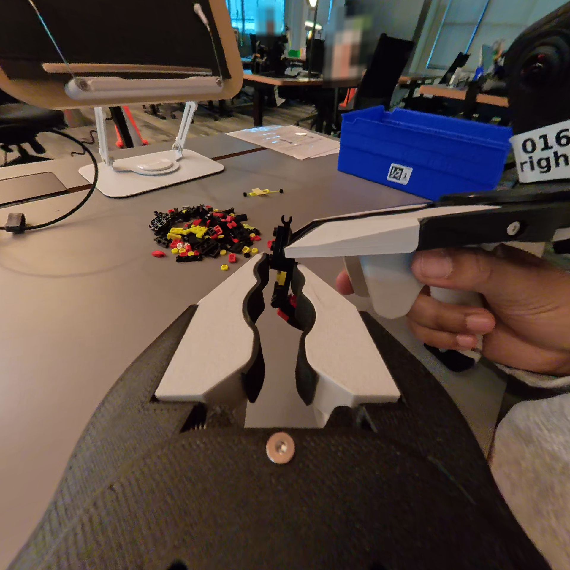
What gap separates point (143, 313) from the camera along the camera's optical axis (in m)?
0.226

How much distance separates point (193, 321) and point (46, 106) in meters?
0.370

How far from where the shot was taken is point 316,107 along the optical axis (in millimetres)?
2629

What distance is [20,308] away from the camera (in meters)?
0.221

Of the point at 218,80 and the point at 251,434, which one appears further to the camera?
the point at 218,80

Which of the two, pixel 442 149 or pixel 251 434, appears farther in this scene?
pixel 442 149

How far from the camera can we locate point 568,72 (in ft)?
0.371

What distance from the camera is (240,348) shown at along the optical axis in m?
0.078

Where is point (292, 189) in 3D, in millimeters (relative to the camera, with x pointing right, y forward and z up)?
(14, 449, 180)

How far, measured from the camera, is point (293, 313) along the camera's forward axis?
14.1cm

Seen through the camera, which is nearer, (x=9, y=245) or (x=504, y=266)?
(x=504, y=266)

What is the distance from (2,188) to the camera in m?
0.375

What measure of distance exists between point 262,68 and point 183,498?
2.789m

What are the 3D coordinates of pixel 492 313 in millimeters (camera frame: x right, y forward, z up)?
(132, 152, -18)

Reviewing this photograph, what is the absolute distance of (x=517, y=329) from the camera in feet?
0.461

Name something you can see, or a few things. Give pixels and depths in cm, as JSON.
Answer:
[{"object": "grey bench", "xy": [77, 308], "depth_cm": 22.4}, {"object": "blue plastic bin", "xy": [422, 151], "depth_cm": 41.2}]

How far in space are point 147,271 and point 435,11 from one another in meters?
7.952

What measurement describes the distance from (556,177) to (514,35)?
289.32 inches
